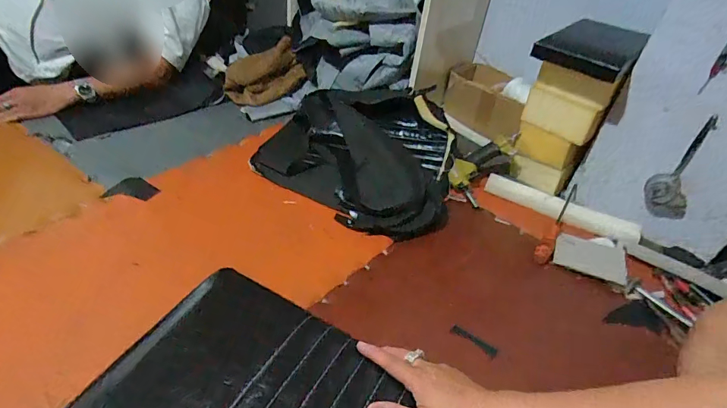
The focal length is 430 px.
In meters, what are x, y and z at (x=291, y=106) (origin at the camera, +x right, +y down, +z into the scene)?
(-0.207, -0.282, 1.230)

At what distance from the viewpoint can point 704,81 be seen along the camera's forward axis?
851mm

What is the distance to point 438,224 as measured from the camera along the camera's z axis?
92.1cm

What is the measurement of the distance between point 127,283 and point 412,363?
1.706ft

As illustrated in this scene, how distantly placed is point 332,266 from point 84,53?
0.987 metres

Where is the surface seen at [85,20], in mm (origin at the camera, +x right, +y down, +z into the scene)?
(-766, -507, 1171)

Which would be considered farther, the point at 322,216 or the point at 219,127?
the point at 219,127

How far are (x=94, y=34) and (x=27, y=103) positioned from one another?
0.911ft

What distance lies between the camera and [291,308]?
0.584m

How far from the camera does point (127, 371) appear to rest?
47.8cm

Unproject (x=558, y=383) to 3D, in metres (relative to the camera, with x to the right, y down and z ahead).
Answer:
(0.314, 0.290, 0.686)

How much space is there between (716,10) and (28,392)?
136.6 centimetres

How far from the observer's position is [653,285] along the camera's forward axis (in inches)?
33.21

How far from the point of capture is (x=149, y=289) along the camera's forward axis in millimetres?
733

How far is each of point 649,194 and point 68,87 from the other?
4.577ft

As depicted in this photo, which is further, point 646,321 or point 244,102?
point 244,102

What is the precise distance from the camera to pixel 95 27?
3.887 ft

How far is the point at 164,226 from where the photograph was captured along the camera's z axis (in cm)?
83.5

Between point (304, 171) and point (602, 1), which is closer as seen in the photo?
point (304, 171)

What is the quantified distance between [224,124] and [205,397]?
2.798ft

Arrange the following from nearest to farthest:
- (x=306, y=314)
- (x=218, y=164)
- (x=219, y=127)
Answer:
(x=306, y=314), (x=218, y=164), (x=219, y=127)

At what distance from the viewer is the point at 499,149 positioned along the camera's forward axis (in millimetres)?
1037

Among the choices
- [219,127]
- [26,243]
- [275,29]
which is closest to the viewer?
[26,243]
